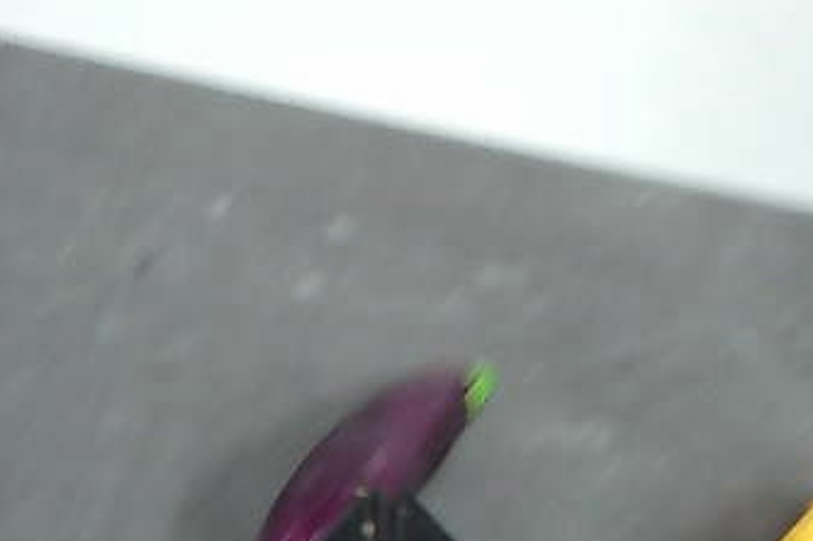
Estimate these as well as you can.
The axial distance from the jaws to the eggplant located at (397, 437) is 22 cm.
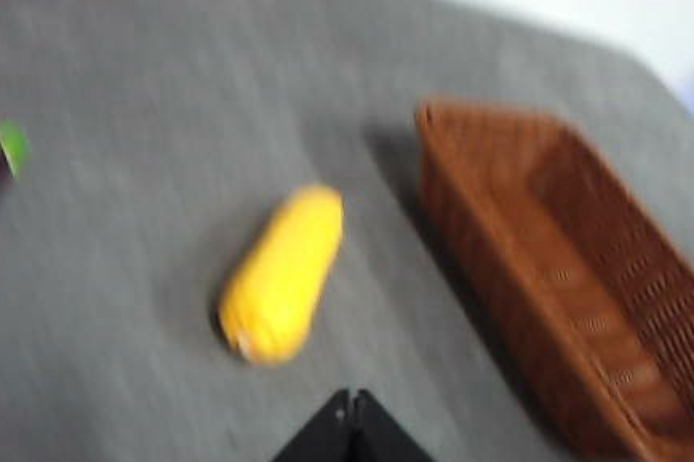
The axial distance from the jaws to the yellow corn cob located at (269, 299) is 22 cm.
